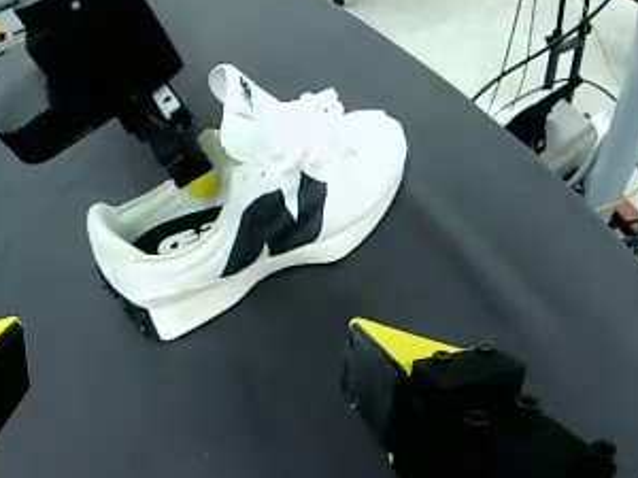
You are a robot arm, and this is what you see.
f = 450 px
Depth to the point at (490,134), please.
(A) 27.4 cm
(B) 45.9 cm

B

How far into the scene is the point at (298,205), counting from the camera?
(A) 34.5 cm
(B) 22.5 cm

A

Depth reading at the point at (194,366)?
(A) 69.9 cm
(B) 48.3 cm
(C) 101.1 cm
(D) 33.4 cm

D

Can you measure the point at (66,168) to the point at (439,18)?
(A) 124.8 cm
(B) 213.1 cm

B

